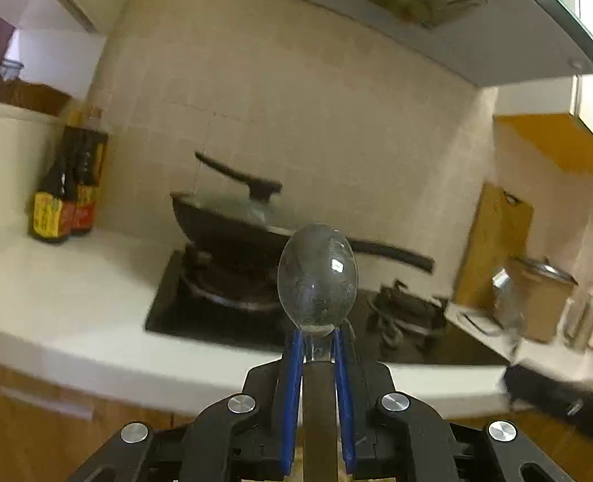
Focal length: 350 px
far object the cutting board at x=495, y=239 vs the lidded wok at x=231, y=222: the cutting board
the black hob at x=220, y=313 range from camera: 539 millimeters
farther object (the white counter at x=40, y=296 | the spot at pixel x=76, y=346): the white counter at x=40, y=296
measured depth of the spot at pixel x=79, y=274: 509 millimeters
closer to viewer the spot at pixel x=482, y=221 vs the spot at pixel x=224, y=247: the spot at pixel x=224, y=247
